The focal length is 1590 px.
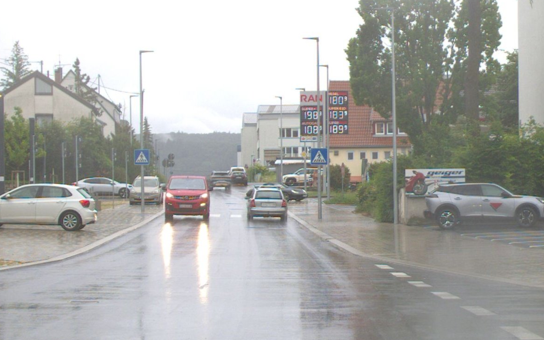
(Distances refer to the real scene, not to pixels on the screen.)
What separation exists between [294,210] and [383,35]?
364 inches

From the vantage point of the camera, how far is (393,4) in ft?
238

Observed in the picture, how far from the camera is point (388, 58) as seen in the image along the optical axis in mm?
71381

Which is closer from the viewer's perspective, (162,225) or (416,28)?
(416,28)

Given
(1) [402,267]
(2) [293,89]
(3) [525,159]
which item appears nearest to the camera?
(1) [402,267]

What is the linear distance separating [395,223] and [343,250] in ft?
31.6

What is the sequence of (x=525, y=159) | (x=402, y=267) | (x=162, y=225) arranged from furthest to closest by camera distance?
1. (x=162, y=225)
2. (x=525, y=159)
3. (x=402, y=267)

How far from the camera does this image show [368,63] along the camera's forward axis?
71.6 m

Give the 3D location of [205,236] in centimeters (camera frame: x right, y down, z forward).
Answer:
(-284, 285, 6855)

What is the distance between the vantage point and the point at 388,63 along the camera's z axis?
71.8 meters

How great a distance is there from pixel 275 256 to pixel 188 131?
14.3 m

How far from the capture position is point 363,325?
69.8 meters

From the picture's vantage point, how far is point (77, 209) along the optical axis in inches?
1934

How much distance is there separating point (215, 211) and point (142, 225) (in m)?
12.1

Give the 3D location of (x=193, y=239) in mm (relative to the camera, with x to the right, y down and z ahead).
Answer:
(-3379, 2979, 68671)

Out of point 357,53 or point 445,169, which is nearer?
point 445,169

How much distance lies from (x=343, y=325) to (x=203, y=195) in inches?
331

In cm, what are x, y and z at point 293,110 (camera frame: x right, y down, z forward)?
(95, -262, 6999)

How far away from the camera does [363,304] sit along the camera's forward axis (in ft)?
228

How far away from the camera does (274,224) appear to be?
67.8 metres

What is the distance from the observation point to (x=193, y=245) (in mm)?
68436

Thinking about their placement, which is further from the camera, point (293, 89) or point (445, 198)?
point (293, 89)

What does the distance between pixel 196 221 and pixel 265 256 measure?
336 cm
